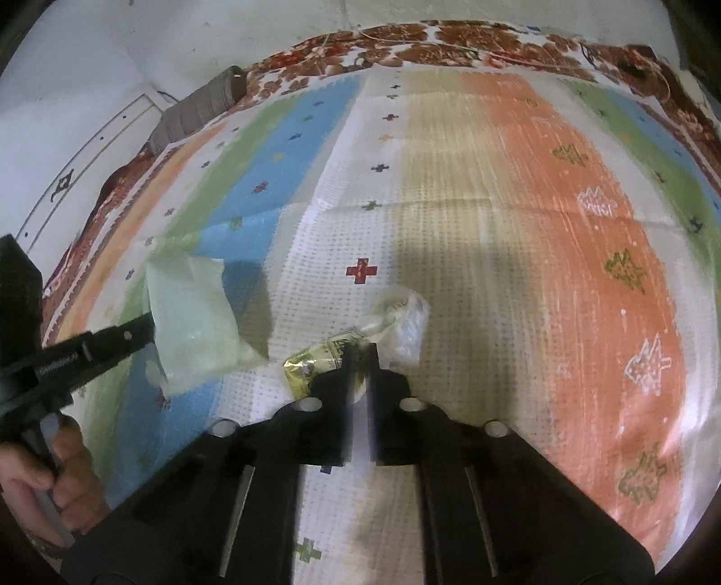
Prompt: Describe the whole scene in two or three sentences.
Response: A wide striped fabric in white, blue, green, yellow and orange, printed with small crosses and tree-like shapes, is spread out in front of a pale wall. Some crumpled wrapper-like items are in the middle, near the dark gripper jaws at the bottom. On the left, a hand holds another dark gripping tool with a pale, flat item at its tip.

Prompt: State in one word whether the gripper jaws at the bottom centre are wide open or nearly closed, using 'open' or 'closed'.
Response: Closed

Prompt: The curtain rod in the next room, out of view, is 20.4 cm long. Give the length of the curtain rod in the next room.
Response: 20.4 cm

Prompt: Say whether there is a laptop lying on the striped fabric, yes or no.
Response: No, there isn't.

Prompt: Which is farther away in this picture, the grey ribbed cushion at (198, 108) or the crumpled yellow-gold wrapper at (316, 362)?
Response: The grey ribbed cushion

